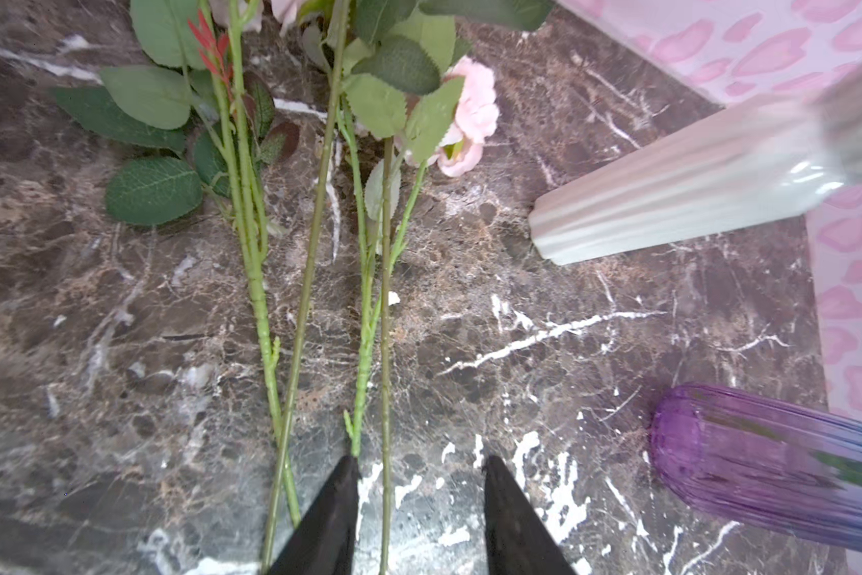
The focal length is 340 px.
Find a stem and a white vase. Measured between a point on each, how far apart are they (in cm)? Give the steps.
Stem: at (341, 10), depth: about 18.3 cm
White vase: at (742, 170), depth: about 16.1 cm
Offset in the image plane: about 21.2 cm
Depth offset = 18.3 - 16.1 = 2.2 cm
Straight-line distance = sqrt(offset in the image plane^2 + depth offset^2) = sqrt(21.2^2 + 2.2^2) = 21.3 cm
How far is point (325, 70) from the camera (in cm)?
21.1
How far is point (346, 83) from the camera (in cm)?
17.5
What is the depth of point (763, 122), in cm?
15.5
